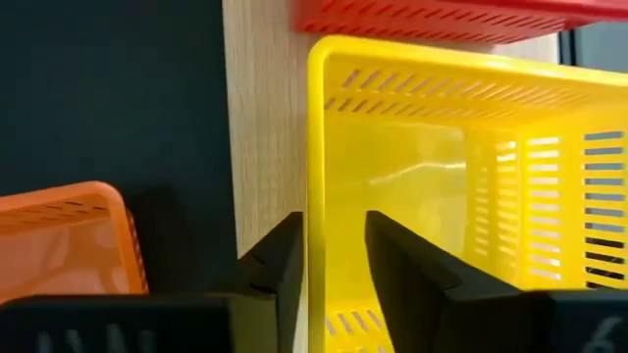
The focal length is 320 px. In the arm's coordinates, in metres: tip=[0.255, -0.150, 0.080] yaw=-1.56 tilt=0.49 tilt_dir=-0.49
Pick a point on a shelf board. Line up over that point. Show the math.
Shelf board: at (261, 118)
Where the gripper would land: (297, 215)
Offset right in the picture ≈ -0.025 m
Offset up in the picture ≈ 0.047 m
Picture right, in the arm's axes = (cos(yaw), sin(yaw)) = (cos(-1.56), sin(-1.56)) = (0.011, -1.000)
Picture up, in the arm's axes = (-sin(yaw), cos(yaw)) = (1.000, 0.011)
Move = offset right × picture right + offset up × picture up = -0.025 × (0.011, -1.000) + 0.047 × (1.000, 0.011) = (0.047, 0.026) m
New position = tip + move = (0.255, -0.150) + (0.047, 0.026) = (0.302, -0.124) m
Distance to move = √(0.047² + 0.026²) = 0.054 m
Already lined up (within 0.02 m)? 0.054 ≥ 0.02, so no
